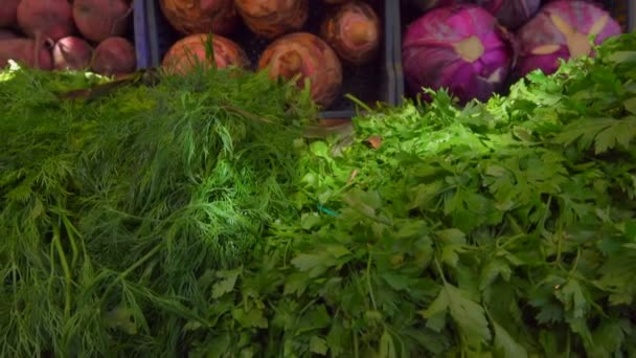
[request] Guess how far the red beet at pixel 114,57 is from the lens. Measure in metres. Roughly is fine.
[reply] 1.40
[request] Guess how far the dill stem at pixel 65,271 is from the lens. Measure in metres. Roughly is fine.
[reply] 0.82
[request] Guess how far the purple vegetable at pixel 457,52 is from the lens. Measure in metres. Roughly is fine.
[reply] 1.33
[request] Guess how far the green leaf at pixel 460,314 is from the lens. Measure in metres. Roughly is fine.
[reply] 0.75
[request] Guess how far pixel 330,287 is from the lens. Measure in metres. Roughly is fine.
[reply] 0.78
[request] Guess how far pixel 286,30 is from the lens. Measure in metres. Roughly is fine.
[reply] 1.39
